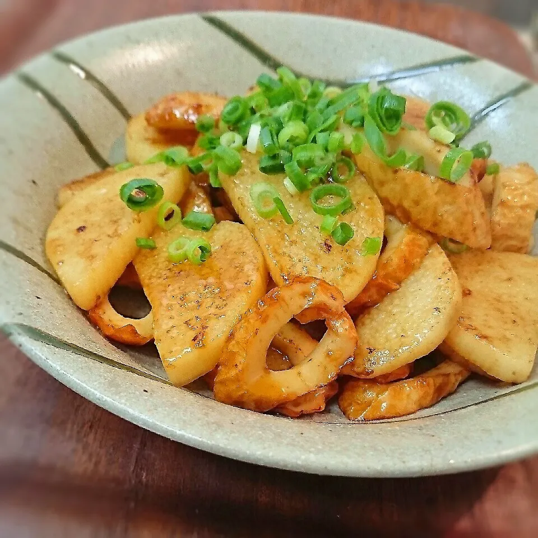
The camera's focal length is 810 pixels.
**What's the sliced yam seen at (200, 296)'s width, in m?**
0.028 m or so.

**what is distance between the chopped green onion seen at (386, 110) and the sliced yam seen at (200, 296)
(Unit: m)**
approx 0.066 m

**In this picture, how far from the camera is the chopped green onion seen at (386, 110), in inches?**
Roughly 8.1 in.

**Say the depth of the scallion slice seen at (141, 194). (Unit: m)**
Estimated at 0.209 m.

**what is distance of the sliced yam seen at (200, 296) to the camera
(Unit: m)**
It's 0.196 m away.

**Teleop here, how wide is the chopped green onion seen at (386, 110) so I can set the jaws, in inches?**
0.4 in or so.

